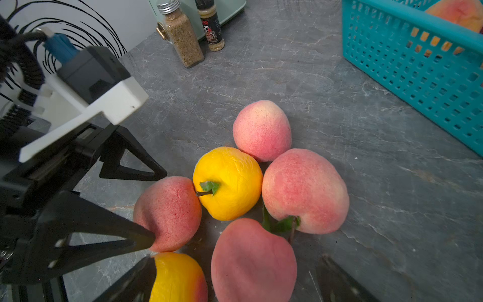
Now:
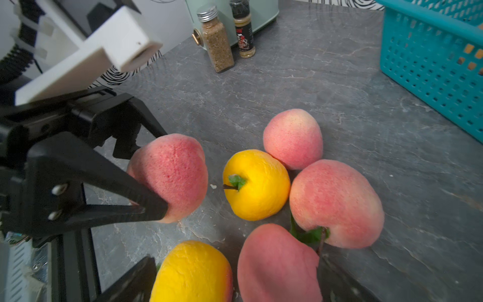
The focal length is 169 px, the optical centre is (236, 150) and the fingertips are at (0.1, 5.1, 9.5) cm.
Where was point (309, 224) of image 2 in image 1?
[280, 214]
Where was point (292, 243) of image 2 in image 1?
[261, 237]
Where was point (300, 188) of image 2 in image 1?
[270, 180]
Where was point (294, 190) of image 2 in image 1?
[265, 182]
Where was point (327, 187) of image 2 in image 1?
[295, 177]
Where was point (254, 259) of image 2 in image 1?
[225, 257]
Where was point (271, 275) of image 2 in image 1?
[241, 270]
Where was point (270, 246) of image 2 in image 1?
[240, 242]
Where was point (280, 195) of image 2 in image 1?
[254, 189]
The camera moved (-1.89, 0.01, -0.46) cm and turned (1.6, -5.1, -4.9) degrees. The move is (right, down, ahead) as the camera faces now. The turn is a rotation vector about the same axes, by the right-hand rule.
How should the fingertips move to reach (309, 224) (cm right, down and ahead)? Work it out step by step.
In image 1: (280, 214)
Lens distortion: small
With the camera's turn undone = (280, 214) rotated by (-1.6, 5.1, 4.9) degrees = (291, 226)
Disparity in x = 291 - 309 = -18 px
Pixels from centre = 291 - 236 = 55 px
Depth = (focal length · move right - pixels from centre · move ahead) / disparity = (169 · (-1.89) - 55 · (-0.46)) / (-18) = (-319.41 - (-25.3)) / (-18) = -294.11 / (-18) = 16.3 cm
Right of the camera ≈ 7.1 cm
Down from the camera ≈ 6.7 cm
Offset = (right, down, depth) - fingertips = (7.1, 6.7, 16.3) - (0.1, 5.1, 9.5) = (7.0, 1.6, 6.8) cm
Is that point where the fingertips would close? no
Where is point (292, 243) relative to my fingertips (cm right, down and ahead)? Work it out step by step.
In image 1: (261, 237)
Lens distortion: small
With the camera's turn undone = (261, 237) rotated by (-1.6, 5.1, 4.9) degrees = (269, 247)
Disparity in x = 269 - 292 = -23 px
Pixels from centre = 269 - 236 = 33 px
Depth = (focal length · move right - pixels from centre · move ahead) / disparity = (169 · (-1.89) - 33 · (-0.46)) / (-23) = (-319.41 - (-15.18)) / (-23) = -304.23 / (-23) = 13.2 cm
Right of the camera ≈ 4.4 cm
Down from the camera ≈ 6.9 cm
Offset = (right, down, depth) - fingertips = (4.4, 6.9, 13.2) - (0.1, 5.1, 9.5) = (4.3, 1.8, 3.7) cm
Is that point where the fingertips would close? no
